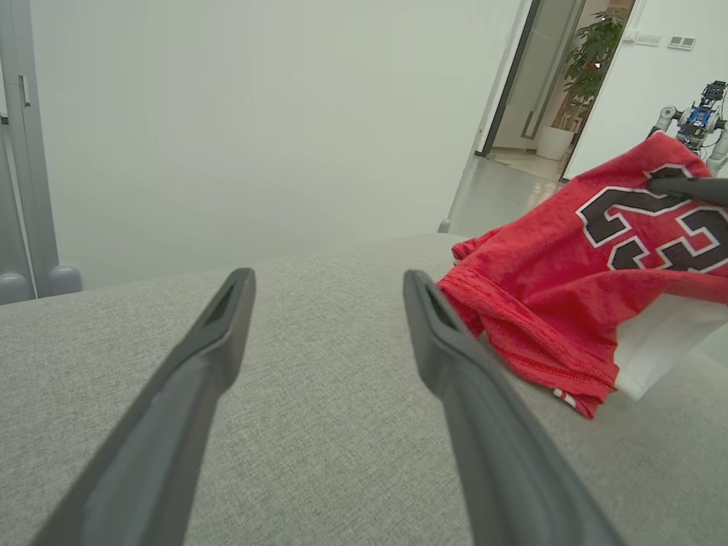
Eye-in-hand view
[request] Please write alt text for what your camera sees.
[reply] A red jersey-like garment held up over a grey fabric-textured surface, seen between and beside two gripper fingers.
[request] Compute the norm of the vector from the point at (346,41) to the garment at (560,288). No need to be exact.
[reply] About 581 mm.
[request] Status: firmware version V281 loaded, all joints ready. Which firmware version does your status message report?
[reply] The status message reports firmware version V281.
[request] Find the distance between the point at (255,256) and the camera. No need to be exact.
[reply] About 736 mm.
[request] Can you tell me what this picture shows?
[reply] It shows a red garment with black and white markings being lifted off a grey surface on the right, with my two dark gripper fingers in the foreground.
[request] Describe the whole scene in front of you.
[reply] My two dark gripper fingers reach over a grey, fabric-textured surface, with a red garment bearing black and white markings raised at the right by a dark tool. A pale partition stands behind the surface. In the background at the upper right there is a doorway with a potted plant and part of some robotic equipment.
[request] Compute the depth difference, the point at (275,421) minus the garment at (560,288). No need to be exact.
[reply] About -92 mm.
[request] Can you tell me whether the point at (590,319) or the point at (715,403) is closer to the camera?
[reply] The point at (590,319).
